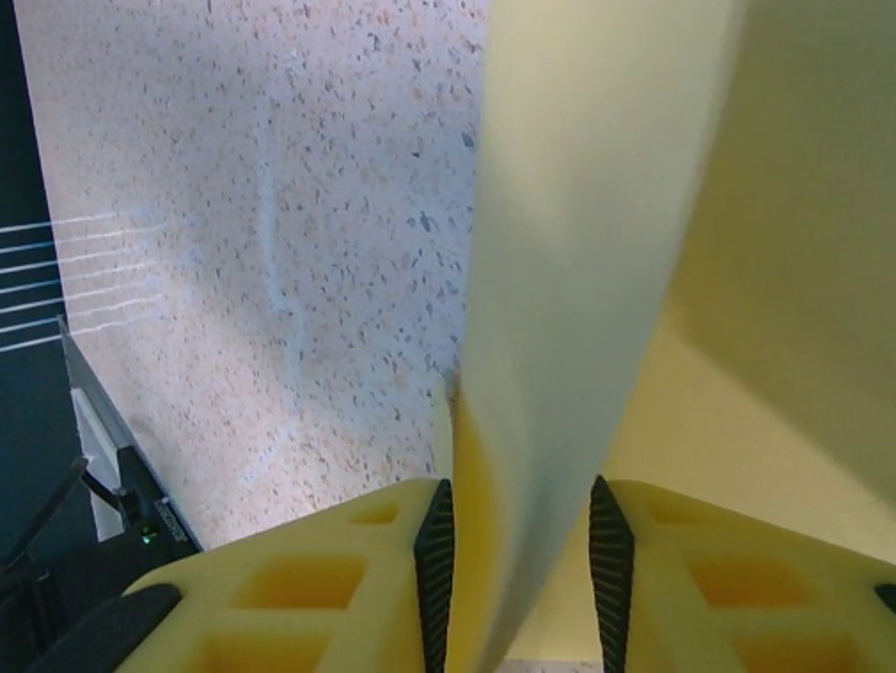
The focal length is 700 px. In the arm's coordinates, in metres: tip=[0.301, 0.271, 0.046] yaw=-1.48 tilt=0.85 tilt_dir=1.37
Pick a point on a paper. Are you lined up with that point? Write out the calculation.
Paper: pixel (618, 15)
Going straight down, the gripper lands at: (688, 418)
Gap right in the picture: about -0.017 m
Gap up in the picture: about 0.067 m
Picture right, in the arm's axes = (cos(yaw), sin(yaw)) = (cos(-1.48), sin(-1.48)) = (0.091, -0.996)
Picture up, in the arm's axes = (-sin(yaw), cos(yaw)) = (0.996, 0.091)
Move = gap right * picture right + gap up * picture up = -0.017 * (0.091, -0.996) + 0.067 * (0.996, 0.091) = (0.065, 0.023) m
Goal = tip + move = (0.301, 0.271) + (0.065, 0.023) = (0.366, 0.294) m
Length of the move = sqrt(0.065^2 + 0.023^2) = 0.069 m
Lined up (within 0.02 m)? 0.069 >= 0.02, so no
